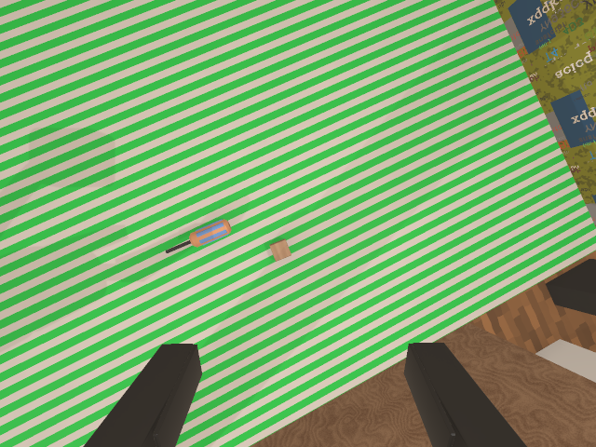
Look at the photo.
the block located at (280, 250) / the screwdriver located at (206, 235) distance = 8.9 cm.
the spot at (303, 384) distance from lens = 37.0 cm.
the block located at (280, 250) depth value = 34.9 cm.
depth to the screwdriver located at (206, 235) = 34.2 cm.
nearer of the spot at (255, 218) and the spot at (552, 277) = The spot at (255, 218).
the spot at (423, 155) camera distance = 39.1 cm.
